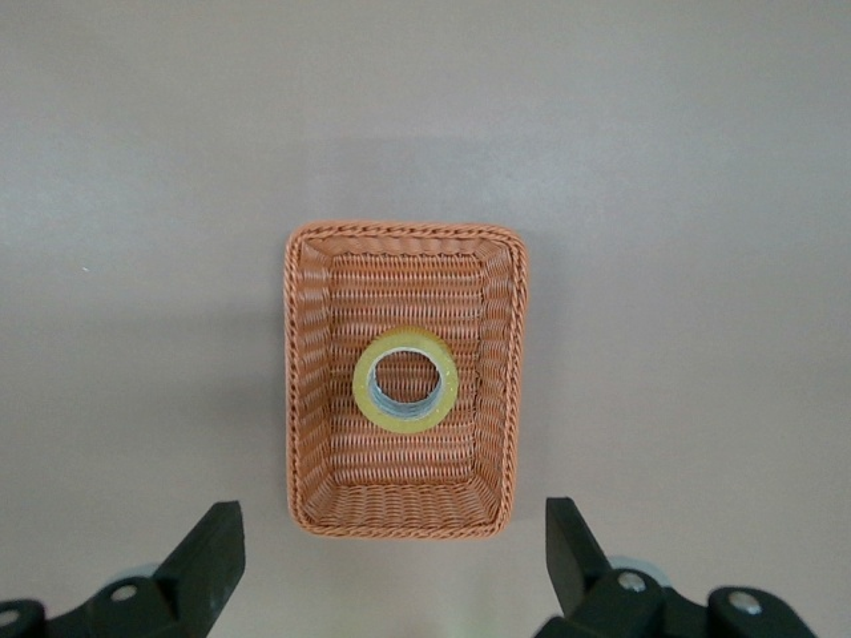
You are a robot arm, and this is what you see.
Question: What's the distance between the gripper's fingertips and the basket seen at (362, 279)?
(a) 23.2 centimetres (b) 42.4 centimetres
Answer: b

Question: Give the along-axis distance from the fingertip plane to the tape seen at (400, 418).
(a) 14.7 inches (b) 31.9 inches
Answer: a

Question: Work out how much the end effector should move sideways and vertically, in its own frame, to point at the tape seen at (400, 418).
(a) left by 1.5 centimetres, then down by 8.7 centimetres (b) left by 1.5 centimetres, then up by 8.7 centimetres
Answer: a

